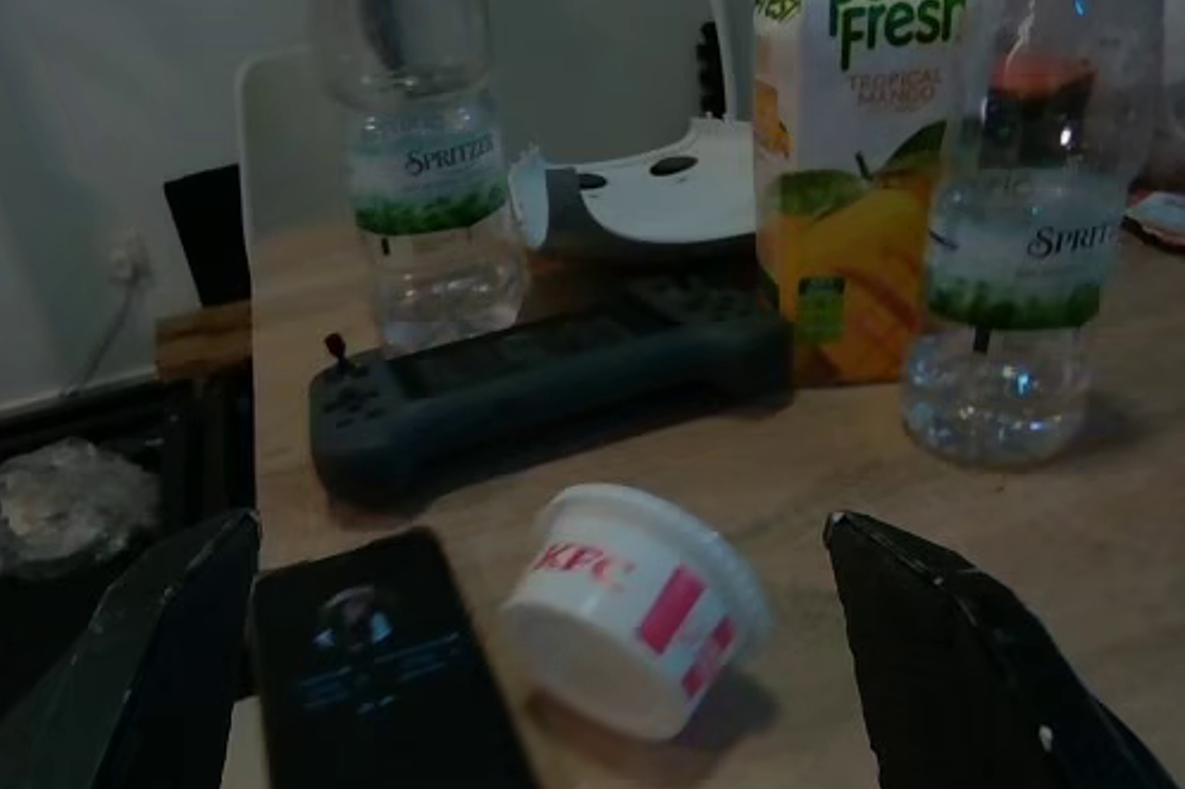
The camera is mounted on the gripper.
Looking at the picture, what's the actual width of the tipped KFC cup in meters? No need to be exact.
=> 0.06
How far is the black phone from the tipped KFC cup in meters? No need to be exact.
=> 0.08
Find the depth of the tipped KFC cup. Use meters. No need to be exact.
=> 0.24
